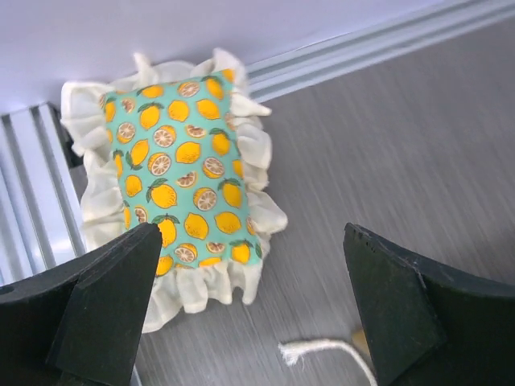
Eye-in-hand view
- How far left/right must the TCP travel to sit in line with the pillow seen at (x=181, y=287)? (in centimetres) A rough figure will do. Tell me briefly.
- Something like 7 centimeters left.
- fingertips to the pillow seen at (x=181, y=287), forward component along the gripper's axis only? (in centimetres) A rough figure will do. Tell me briefly.
- 4 centimeters more.
